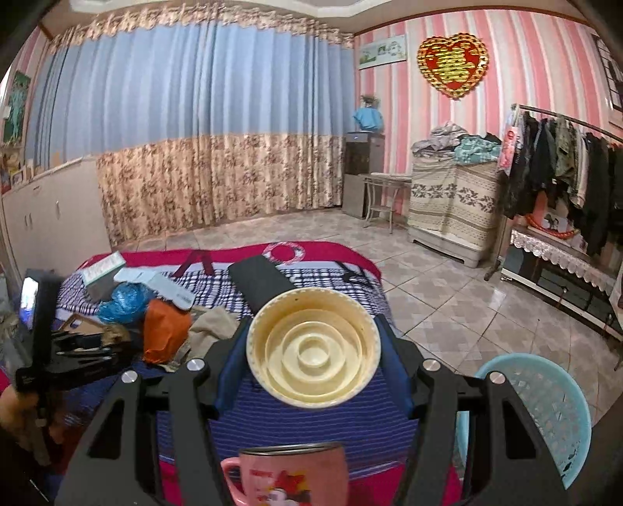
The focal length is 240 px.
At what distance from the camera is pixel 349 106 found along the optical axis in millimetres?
2618

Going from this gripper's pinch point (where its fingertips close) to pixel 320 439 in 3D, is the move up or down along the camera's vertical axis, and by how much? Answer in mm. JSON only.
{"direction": "down", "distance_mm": 131}

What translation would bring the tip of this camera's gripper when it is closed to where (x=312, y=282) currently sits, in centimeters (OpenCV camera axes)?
(-0.1, 0.9, 27.8)

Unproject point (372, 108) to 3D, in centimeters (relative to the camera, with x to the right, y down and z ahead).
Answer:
(70.2, -172.8, 236.4)

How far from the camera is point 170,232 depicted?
211.9 cm

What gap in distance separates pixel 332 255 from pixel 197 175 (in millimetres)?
2125

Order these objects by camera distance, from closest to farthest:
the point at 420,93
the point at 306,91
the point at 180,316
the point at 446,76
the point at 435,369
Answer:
1. the point at 435,369
2. the point at 180,316
3. the point at 446,76
4. the point at 420,93
5. the point at 306,91

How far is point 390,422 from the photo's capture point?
0.186 metres

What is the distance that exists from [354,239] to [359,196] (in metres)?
0.807

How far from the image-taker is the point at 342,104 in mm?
2559

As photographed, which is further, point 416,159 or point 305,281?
point 416,159

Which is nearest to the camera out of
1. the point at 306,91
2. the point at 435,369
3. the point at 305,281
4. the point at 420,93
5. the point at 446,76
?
the point at 435,369

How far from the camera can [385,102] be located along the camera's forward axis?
91.25 inches

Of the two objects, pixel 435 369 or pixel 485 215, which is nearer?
pixel 435 369

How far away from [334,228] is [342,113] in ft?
5.016

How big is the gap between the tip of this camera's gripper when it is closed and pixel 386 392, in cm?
16.2

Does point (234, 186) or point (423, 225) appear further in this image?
point (234, 186)

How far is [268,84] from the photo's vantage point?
2050 millimetres

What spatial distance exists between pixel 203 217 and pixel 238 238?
55.5 centimetres

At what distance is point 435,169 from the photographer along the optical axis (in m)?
1.641

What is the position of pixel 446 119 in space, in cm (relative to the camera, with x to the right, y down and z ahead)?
(131.0, -133.5, 179.9)

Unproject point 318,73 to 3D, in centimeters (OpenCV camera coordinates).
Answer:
(7.0, -216.3, 223.7)

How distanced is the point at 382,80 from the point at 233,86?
172.2 cm

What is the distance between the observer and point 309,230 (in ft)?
7.546

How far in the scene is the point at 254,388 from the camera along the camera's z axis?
22.6cm

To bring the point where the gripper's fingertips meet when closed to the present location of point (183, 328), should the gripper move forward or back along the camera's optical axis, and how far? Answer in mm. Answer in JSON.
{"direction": "forward", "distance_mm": 144}

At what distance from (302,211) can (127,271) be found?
8.732ft
